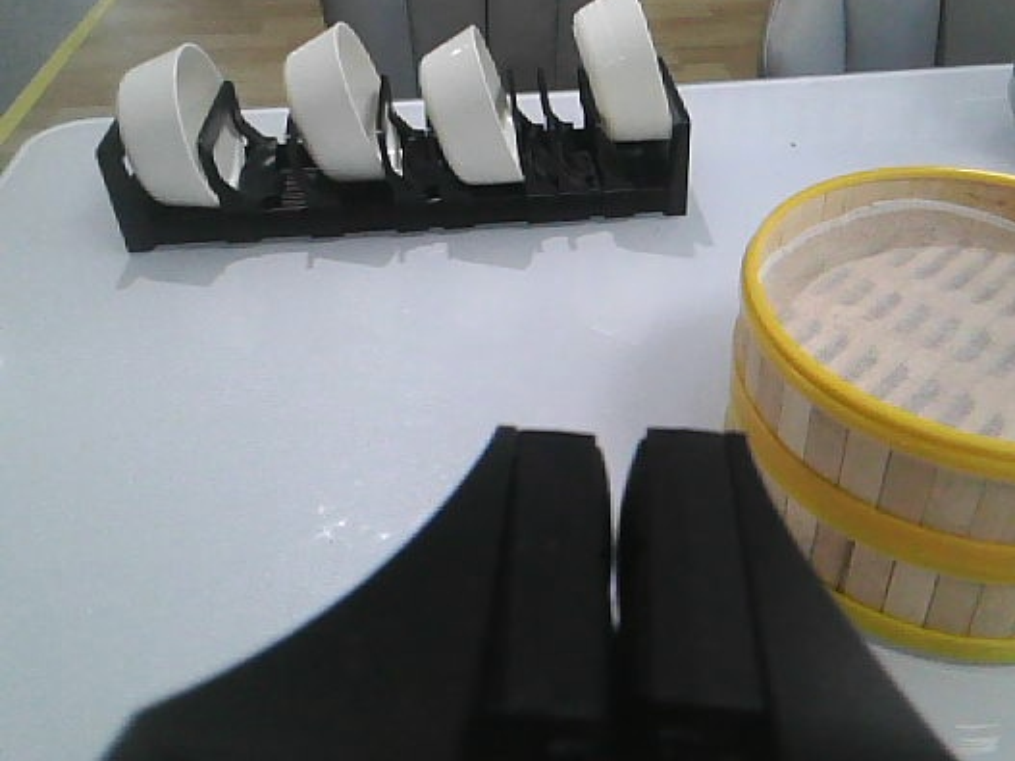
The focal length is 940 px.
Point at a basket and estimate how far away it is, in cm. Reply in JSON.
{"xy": [983, 401], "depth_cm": 41.7}
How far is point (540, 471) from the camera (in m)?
0.102
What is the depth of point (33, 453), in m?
0.508
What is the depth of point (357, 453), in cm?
51.0
